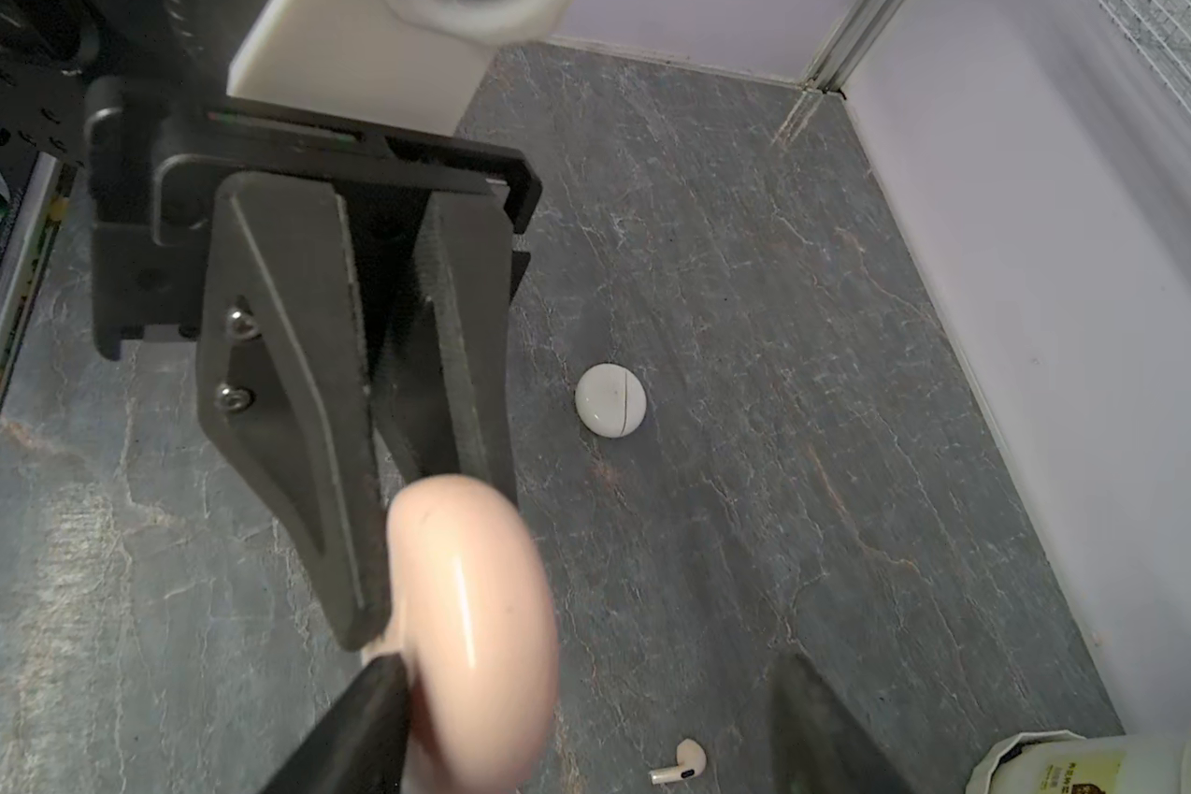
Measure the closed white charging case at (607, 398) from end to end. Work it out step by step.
Actual span ≈ 5.0 cm
Endpoints: (583, 374), (637, 428)
Apparent span = √((637 − 583)² + (428 − 374)²) = 76 px
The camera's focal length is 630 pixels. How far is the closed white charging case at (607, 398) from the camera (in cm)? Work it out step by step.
Distance from the camera = focal length × actual span ÷ apparent span = 630 × 5.0 ÷ 76 = 41.4 cm
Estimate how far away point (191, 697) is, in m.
0.30
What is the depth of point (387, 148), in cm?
14.8
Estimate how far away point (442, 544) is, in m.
0.10
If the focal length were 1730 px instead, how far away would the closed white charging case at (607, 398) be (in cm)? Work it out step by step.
Distance from the camera = focal length × actual span ÷ apparent span = 1730 × 5.0 ÷ 76 = 113.8 cm
